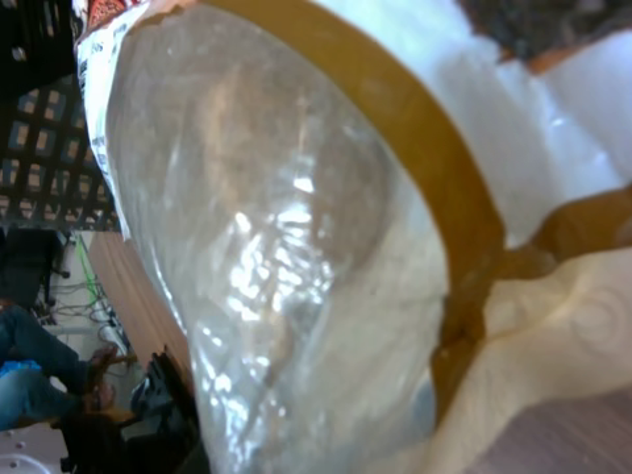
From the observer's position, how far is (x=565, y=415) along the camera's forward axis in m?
0.261

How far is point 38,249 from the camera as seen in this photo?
10.483 feet

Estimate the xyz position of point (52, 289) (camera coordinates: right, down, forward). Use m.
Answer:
(-2.013, 0.397, 3.123)

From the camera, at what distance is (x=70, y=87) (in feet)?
1.257

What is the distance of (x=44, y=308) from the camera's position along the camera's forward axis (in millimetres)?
3156

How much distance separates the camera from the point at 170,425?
0.473 meters

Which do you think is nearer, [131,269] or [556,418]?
[556,418]

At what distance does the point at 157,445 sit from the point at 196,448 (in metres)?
0.043

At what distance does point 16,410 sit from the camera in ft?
5.183

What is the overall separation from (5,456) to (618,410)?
0.436m

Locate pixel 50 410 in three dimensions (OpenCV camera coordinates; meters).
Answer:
(-1.076, 0.703, 1.658)

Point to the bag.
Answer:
[306, 225]

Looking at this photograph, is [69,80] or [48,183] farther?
[48,183]

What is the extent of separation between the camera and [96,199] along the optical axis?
0.448 meters

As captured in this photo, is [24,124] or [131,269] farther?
[131,269]

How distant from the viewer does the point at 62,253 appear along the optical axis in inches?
121.30

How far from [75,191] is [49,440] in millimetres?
239

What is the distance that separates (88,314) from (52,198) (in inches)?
97.39
